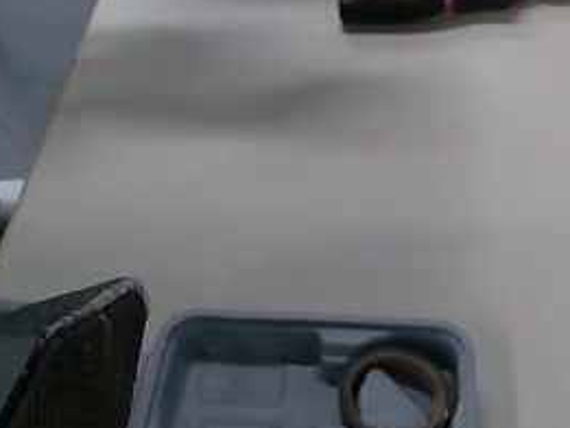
please estimate depth for the surface at (289, 49)
In inches, please.
=> 17.8 inches
Checking: how far is the surface at (92, 33) from my camera right now, in inches?
=> 18.7 inches
How much distance separates the camera from the surface at (79, 359), in inches?
=> 3.3 inches
distance camera the surface at (455, 164)
In inches, please.
=> 15.7 inches
How far is the surface at (282, 119) from me, looking through this camera, in inches?
=> 16.7 inches
What's the depth to the surface at (381, 304), in inches?
=> 13.9 inches
Please tell me the depth of the surface at (544, 271) as seen from the camera. In inches, please.
=> 14.1 inches
